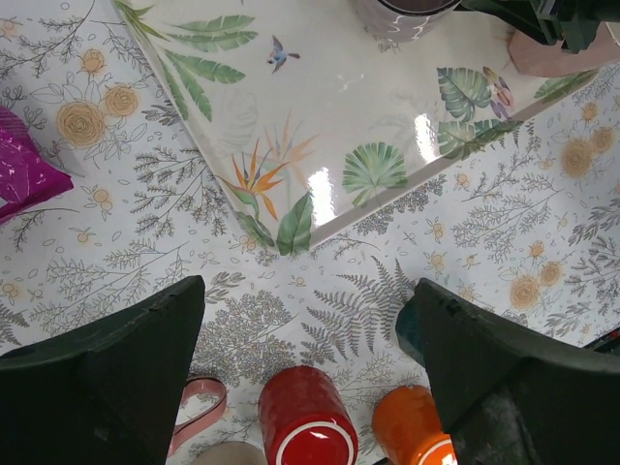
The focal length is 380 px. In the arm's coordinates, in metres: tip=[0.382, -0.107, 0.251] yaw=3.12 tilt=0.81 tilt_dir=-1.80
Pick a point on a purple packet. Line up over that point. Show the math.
Purple packet: at (31, 181)
Going straight down, the gripper lands at: (260, 237)
Error right in the image ≈ -0.183 m
Error up in the image ≈ 0.047 m
Image right, in the arm's axes = (cos(yaw), sin(yaw)) = (cos(3.12), sin(3.12)) = (-1.000, 0.022)
Image up, in the arm's axes = (-sin(yaw), cos(yaw)) = (-0.022, -1.000)
Move = error right × image right + error up × image up = -0.183 × (-1.000, 0.022) + 0.047 × (-0.022, -1.000) = (0.182, -0.051) m
Goal = tip + move = (0.382, -0.107) + (0.182, -0.051) = (0.564, -0.158) m
Length of the move = √(0.182² + (-0.051)²) = 0.189 m
Lined up already (within 0.02 m)? 0.189 ≥ 0.02, so no
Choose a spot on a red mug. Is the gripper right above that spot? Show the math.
Red mug: at (306, 426)
Going straight down, the gripper lands at: (260, 237)
Error right in the image ≈ 0.035 m
Error up in the image ≈ -0.158 m
Image right, in the arm's axes = (cos(yaw), sin(yaw)) = (cos(3.12), sin(3.12)) = (-1.000, 0.022)
Image up, in the arm's axes = (-sin(yaw), cos(yaw)) = (-0.022, -1.000)
Move = error right × image right + error up × image up = 0.035 × (-1.000, 0.022) + (-0.158) × (-0.022, -1.000) = (-0.032, 0.159) m
Goal = tip + move = (0.382, -0.107) + (-0.032, 0.159) = (0.350, 0.052) m
Length of the move = √((-0.032)² + 0.159²) = 0.162 m
Lined up (within 0.02 m)? 0.162 ≥ 0.02, so no
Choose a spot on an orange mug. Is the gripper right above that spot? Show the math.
Orange mug: at (410, 435)
Going straight down, the gripper lands at: (260, 237)
Error right in the image ≈ 0.145 m
Error up in the image ≈ -0.195 m
Image right, in the arm's axes = (cos(yaw), sin(yaw)) = (cos(3.12), sin(3.12)) = (-1.000, 0.022)
Image up, in the arm's axes = (-sin(yaw), cos(yaw)) = (-0.022, -1.000)
Move = error right × image right + error up × image up = 0.145 × (-1.000, 0.022) + (-0.195) × (-0.022, -1.000) = (-0.141, 0.198) m
Goal = tip + move = (0.382, -0.107) + (-0.141, 0.198) = (0.241, 0.091) m
Length of the move = √((-0.141)² + 0.198²) = 0.243 m
Lined up (within 0.02 m)? 0.243 ≥ 0.02, so no
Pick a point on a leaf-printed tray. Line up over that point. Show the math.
Leaf-printed tray: at (317, 120)
Going straight down, the gripper lands at: (260, 237)
Error right in the image ≈ 0.056 m
Error up in the image ≈ 0.114 m
Image right, in the arm's axes = (cos(yaw), sin(yaw)) = (cos(3.12), sin(3.12)) = (-1.000, 0.022)
Image up, in the arm's axes = (-sin(yaw), cos(yaw)) = (-0.022, -1.000)
Move = error right × image right + error up × image up = 0.056 × (-1.000, 0.022) + 0.114 × (-0.022, -1.000) = (-0.059, -0.113) m
Goal = tip + move = (0.382, -0.107) + (-0.059, -0.113) = (0.323, -0.220) m
Length of the move = √((-0.059)² + (-0.113)²) = 0.127 m
Lined up already (within 0.02 m)? 0.127 ≥ 0.02, so no
